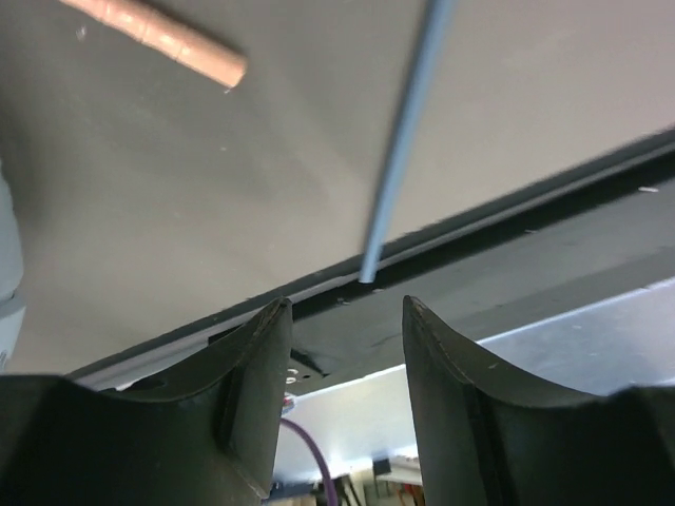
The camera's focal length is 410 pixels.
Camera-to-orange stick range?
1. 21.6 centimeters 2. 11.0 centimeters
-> 2. 11.0 centimeters
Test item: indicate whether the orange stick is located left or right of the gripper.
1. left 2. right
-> 1. left
